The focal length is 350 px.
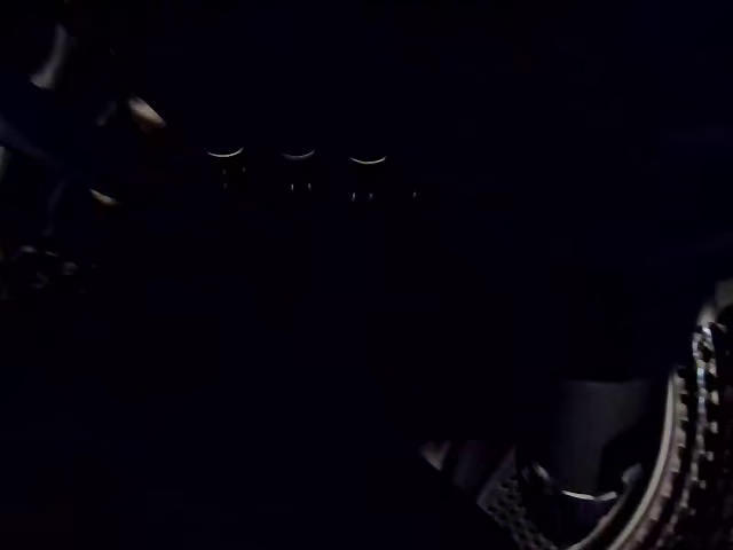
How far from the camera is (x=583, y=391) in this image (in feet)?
0.288

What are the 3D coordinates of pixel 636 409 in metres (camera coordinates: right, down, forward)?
(0.065, 0.031, 0.087)

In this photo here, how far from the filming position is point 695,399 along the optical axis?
1.160ft

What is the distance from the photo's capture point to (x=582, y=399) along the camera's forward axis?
0.088 m

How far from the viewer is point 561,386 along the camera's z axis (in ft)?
0.294

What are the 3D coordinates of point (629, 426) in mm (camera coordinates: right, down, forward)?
(65, 36, 89)

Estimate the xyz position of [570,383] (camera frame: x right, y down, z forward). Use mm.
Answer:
(50, 25, 89)

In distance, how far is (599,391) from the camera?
8.6 centimetres

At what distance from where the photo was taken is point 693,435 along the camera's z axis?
0.354m

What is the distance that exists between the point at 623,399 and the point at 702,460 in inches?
16.05

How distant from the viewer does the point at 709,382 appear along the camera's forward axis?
0.346 m

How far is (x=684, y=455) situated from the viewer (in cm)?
35.2

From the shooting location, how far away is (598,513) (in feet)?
0.339
